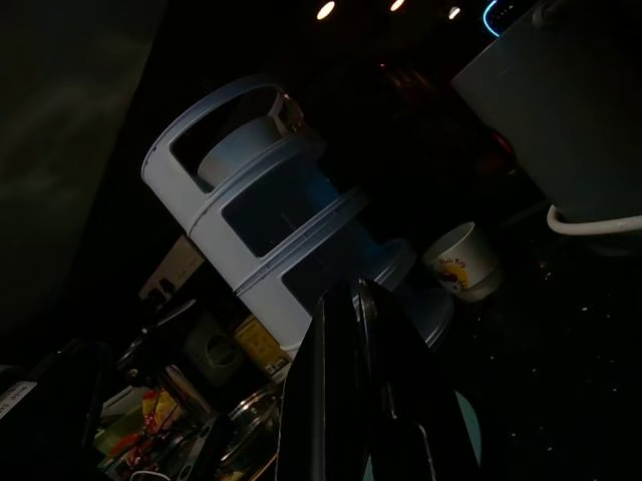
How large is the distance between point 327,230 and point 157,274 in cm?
71.9

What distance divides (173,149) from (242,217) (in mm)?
115

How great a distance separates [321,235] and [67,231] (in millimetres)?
749

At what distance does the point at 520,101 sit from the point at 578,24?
0.070m

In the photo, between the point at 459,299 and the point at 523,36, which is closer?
the point at 523,36

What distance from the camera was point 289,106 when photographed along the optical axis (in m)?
0.546

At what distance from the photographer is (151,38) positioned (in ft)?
2.188

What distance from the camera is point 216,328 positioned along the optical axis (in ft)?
2.688

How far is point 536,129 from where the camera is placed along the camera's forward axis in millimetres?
367

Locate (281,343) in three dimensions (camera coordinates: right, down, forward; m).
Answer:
(-0.053, 0.147, 0.533)

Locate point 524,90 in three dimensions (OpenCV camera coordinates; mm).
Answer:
(180, -126, 356)

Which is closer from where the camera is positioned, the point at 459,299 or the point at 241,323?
the point at 459,299

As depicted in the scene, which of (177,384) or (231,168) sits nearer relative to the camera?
(231,168)

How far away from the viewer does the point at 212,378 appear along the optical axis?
0.782 meters

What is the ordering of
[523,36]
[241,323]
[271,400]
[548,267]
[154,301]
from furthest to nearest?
[154,301]
[241,323]
[271,400]
[548,267]
[523,36]

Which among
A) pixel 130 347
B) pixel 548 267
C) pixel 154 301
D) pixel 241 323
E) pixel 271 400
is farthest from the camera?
pixel 154 301

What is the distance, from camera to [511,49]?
34.5 centimetres

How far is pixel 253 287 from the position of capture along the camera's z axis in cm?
50.2

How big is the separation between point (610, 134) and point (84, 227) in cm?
103.8

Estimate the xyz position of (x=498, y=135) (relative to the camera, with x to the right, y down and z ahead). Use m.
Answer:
(0.178, -0.098, 0.405)

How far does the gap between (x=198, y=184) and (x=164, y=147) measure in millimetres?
59

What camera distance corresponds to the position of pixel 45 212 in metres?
0.848

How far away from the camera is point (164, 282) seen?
1.048m
